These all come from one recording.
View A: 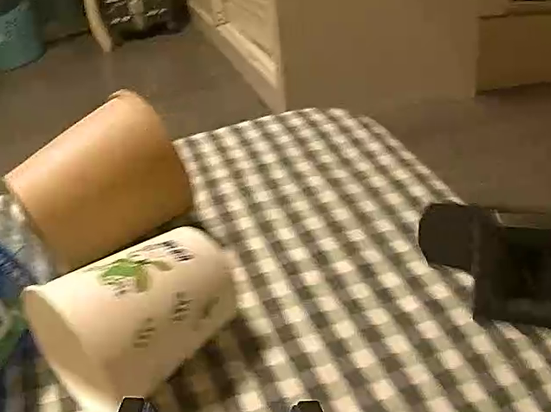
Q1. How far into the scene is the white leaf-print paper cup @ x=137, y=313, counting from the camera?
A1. 8.3 inches

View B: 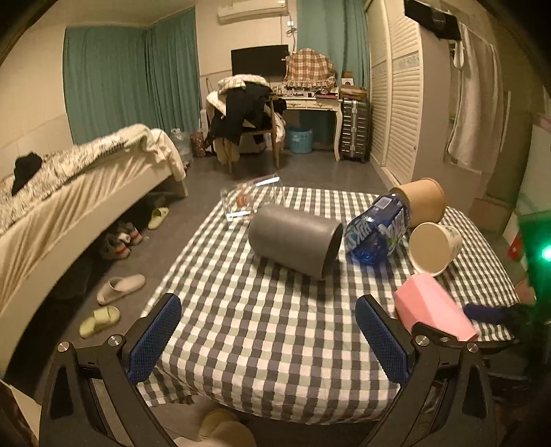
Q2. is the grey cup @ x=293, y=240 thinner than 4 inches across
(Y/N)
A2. Y

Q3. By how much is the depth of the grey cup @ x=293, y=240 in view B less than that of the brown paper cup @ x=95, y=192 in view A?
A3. 2.1 inches

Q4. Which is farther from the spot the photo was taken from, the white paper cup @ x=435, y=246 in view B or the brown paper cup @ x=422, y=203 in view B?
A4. the brown paper cup

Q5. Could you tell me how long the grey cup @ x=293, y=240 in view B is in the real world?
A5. 4.6 inches

